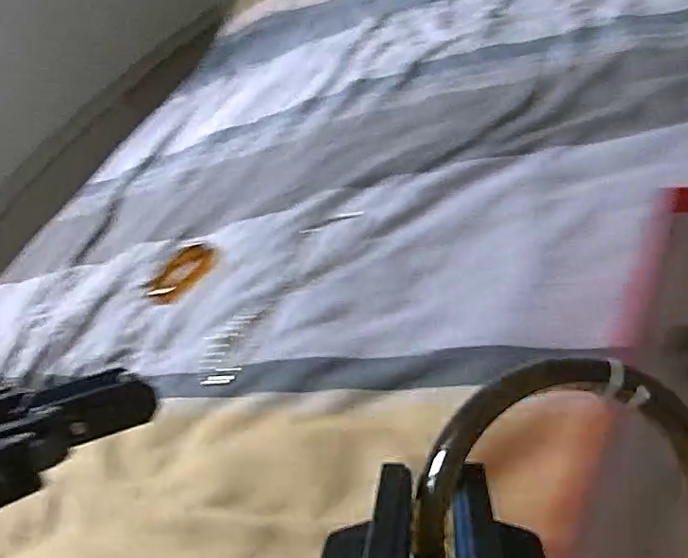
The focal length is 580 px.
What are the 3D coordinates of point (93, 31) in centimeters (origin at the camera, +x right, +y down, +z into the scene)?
(-87.9, -85.0, 173.1)

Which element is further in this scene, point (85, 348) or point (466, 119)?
point (85, 348)

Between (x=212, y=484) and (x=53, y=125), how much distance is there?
167.7 centimetres

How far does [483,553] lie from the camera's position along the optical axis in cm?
8.2

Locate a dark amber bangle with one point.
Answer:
(578, 496)

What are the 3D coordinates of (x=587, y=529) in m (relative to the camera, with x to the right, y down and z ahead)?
(0.085, 0.089, 0.179)

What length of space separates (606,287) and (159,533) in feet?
0.915

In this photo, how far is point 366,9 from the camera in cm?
107.2

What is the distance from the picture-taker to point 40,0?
1544 mm

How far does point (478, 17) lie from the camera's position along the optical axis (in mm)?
723

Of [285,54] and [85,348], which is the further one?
[285,54]

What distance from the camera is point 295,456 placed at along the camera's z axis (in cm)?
29.6

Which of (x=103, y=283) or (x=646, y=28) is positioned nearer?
(x=646, y=28)

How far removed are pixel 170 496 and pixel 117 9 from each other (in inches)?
77.98

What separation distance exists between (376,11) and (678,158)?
2.755 feet

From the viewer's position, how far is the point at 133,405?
0.221 metres

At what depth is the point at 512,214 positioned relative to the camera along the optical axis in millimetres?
360

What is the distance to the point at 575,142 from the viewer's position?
38.5 cm
